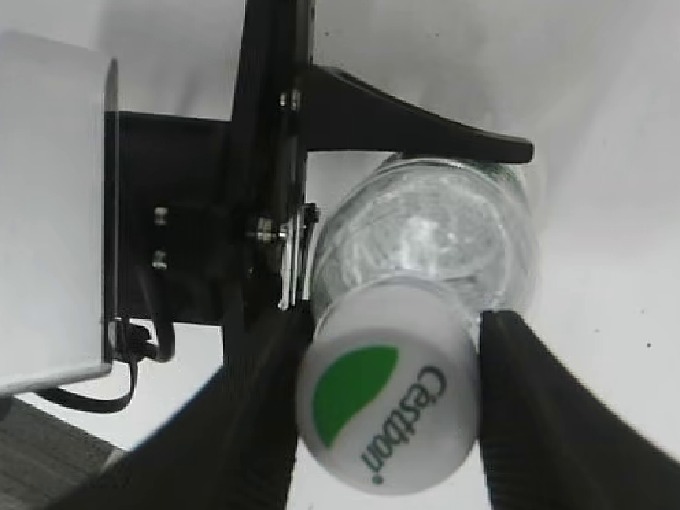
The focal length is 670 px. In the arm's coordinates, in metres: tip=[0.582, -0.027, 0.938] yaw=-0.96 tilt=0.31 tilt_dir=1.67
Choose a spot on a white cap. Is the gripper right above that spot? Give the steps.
White cap: at (388, 392)
Going straight down, the gripper lands at: (391, 362)
Gap right in the picture ≈ 0.004 m
Gap up in the picture ≈ 0.004 m
Picture right, in the arm's axes = (cos(yaw), sin(yaw)) = (cos(-0.96), sin(-0.96)) = (0.574, -0.819)
Picture up, in the arm's axes = (-sin(yaw), cos(yaw)) = (0.819, 0.574)
Move = gap right × picture right + gap up × picture up = 0.004 × (0.574, -0.819) + 0.004 × (0.819, 0.574) = (0.006, -0.001) m
New position = tip + move = (0.582, -0.027) + (0.006, -0.001) = (0.588, -0.028) m
Distance to move = √(0.006² + (-0.001)²) = 0.006 m
Lined up (within 0.02 m)? 0.006 < 0.02, so yes
